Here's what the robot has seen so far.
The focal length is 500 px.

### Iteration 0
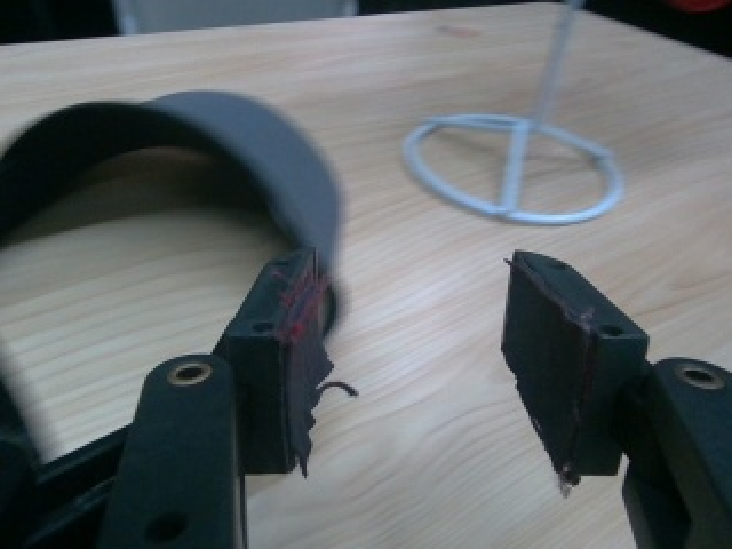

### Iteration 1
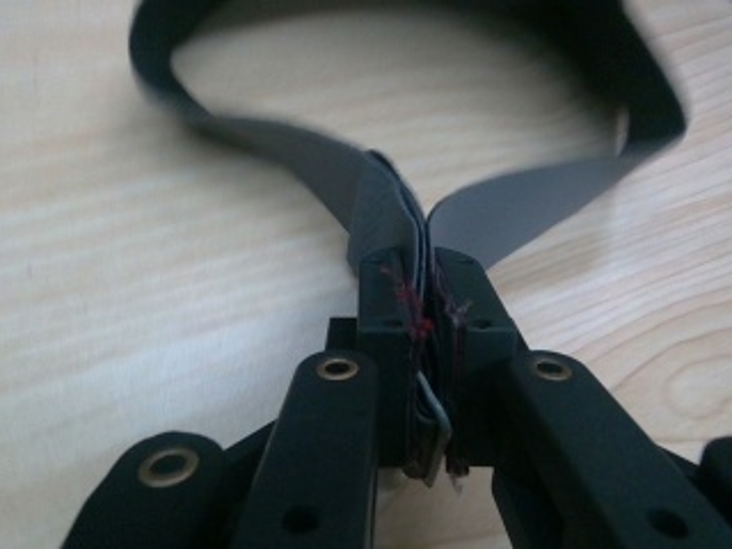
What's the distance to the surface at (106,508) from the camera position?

0.05 m.

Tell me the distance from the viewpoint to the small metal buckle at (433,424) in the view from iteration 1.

0.08 m.

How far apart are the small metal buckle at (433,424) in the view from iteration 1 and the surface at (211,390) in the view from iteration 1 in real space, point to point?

0.06 m.

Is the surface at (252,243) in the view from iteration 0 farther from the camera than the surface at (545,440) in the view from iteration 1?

Yes.

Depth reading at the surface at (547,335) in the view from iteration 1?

0.12 m.

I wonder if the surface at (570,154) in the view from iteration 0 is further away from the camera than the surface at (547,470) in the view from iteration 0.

Yes.

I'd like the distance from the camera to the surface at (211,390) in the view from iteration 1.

0.11 m.

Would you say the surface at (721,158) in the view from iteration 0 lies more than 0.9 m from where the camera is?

No.

